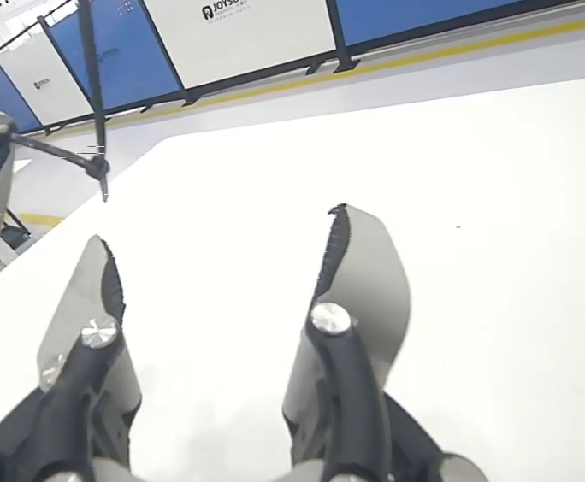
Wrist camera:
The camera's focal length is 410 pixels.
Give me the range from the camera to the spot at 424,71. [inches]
approximately 78.7 in
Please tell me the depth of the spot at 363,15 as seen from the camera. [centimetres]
approximately 225.5 cm
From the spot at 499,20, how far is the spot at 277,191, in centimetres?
approximately 211.5 cm
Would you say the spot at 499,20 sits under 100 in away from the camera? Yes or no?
yes
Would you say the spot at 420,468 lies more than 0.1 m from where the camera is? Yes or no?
no
